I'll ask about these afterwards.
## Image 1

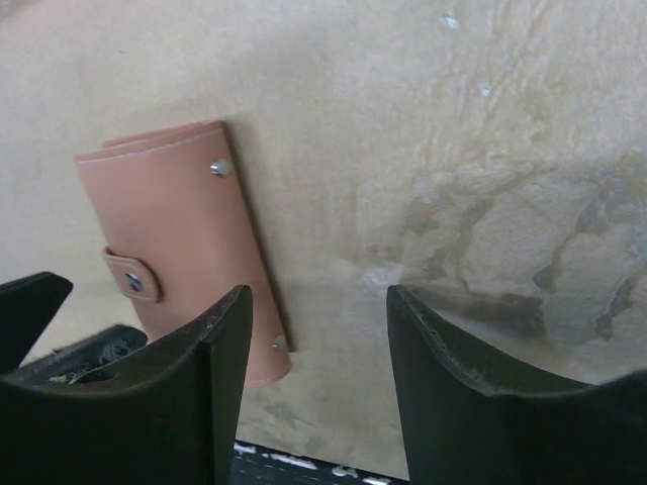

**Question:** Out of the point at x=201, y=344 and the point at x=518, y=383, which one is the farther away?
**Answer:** the point at x=201, y=344

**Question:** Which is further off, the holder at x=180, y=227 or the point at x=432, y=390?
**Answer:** the holder at x=180, y=227

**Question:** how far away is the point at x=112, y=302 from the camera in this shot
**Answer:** about 249 mm

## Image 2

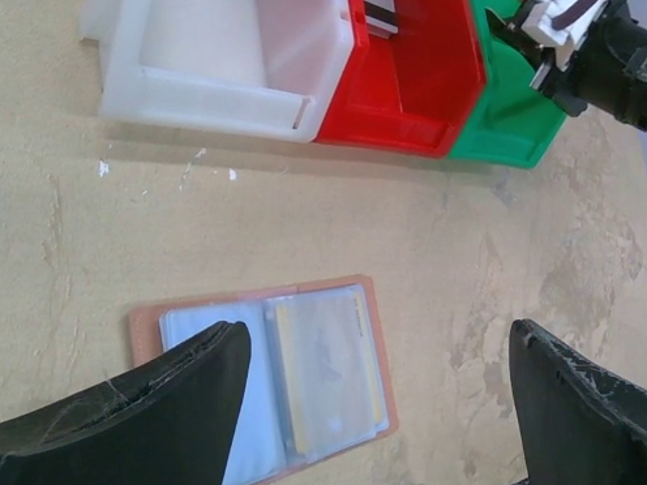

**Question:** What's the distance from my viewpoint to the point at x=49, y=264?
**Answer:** about 277 mm

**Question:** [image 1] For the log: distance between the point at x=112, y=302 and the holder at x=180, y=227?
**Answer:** about 122 mm

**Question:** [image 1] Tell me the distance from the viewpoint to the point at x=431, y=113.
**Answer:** about 123 mm

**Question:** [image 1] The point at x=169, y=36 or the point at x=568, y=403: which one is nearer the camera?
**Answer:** the point at x=568, y=403

